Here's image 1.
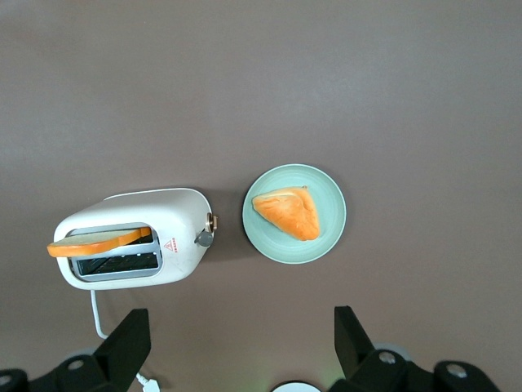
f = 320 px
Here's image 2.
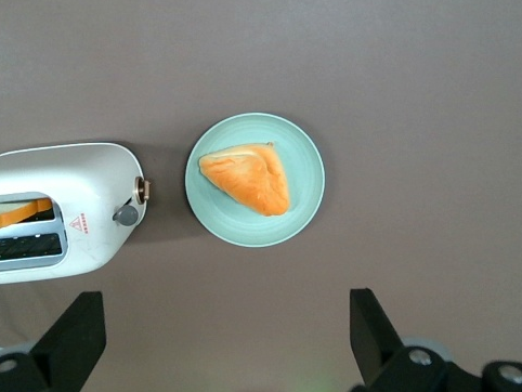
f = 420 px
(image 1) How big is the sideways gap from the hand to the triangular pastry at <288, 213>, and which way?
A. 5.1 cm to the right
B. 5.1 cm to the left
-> A. 5.1 cm to the right
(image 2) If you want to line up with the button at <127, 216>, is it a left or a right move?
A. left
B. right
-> A. left
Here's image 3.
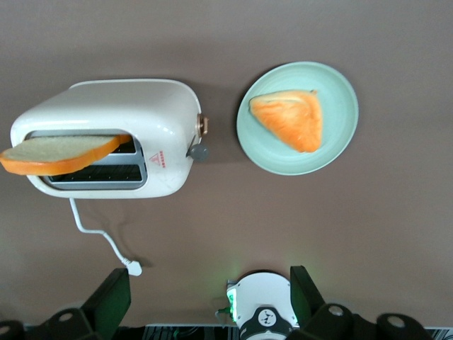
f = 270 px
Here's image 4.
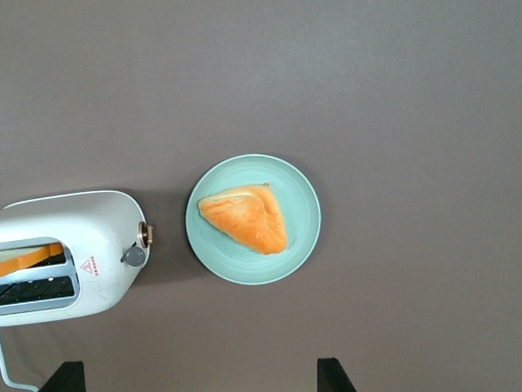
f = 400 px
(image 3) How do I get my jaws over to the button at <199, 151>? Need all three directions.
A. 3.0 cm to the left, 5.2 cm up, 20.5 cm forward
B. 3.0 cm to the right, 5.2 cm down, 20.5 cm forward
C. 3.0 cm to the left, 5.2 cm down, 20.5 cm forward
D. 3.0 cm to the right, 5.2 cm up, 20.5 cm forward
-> A. 3.0 cm to the left, 5.2 cm up, 20.5 cm forward
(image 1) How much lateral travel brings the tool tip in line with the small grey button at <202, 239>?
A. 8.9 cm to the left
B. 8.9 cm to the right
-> A. 8.9 cm to the left
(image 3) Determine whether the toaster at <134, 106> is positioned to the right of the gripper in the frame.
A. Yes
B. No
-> B. No
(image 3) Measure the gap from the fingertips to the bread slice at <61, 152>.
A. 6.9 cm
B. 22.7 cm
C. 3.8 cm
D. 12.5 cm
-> B. 22.7 cm
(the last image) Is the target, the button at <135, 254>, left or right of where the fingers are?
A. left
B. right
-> A. left
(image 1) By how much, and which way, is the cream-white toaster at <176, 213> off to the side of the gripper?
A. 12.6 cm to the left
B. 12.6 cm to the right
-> A. 12.6 cm to the left
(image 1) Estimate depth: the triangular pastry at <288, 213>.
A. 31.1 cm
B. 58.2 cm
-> B. 58.2 cm
